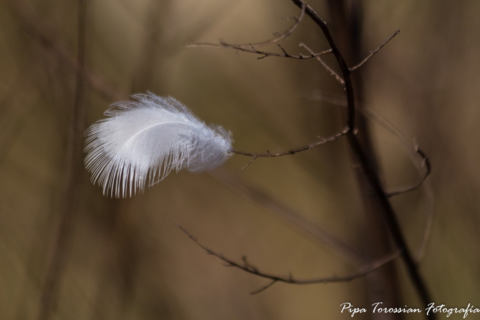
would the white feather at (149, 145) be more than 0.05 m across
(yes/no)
no
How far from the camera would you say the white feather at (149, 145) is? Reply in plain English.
0.094 m, roughly.
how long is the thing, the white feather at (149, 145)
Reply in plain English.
Looks like 0.035 m.
